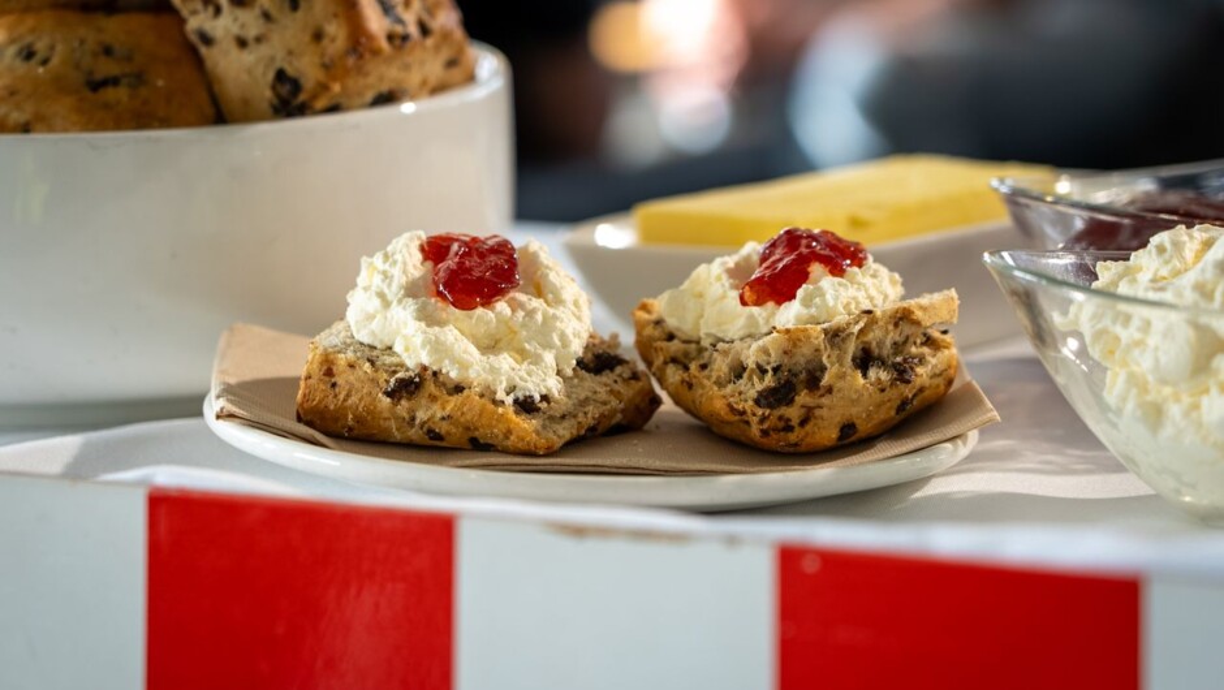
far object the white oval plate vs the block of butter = block of butter
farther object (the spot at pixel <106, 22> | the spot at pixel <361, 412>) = spot at pixel <106, 22>
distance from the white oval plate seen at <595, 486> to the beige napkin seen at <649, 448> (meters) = 0.04
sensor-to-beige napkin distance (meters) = 0.49
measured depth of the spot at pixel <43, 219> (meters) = 0.55
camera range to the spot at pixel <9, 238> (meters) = 0.55
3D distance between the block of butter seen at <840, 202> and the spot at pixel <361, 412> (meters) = 0.22
